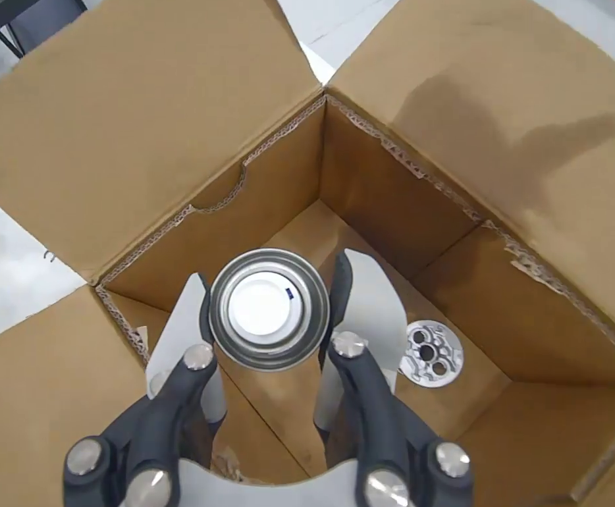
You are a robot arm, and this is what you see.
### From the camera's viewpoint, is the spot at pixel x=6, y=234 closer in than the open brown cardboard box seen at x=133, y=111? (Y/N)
N.

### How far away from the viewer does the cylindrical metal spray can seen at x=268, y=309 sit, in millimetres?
Around 102 mm.

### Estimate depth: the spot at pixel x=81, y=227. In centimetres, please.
Around 19.2 cm.

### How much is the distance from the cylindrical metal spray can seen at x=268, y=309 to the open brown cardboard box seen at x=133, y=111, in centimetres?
Around 17.0 cm.

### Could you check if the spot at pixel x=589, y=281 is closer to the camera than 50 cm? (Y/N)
Y.

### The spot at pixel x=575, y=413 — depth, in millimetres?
Around 226 mm.

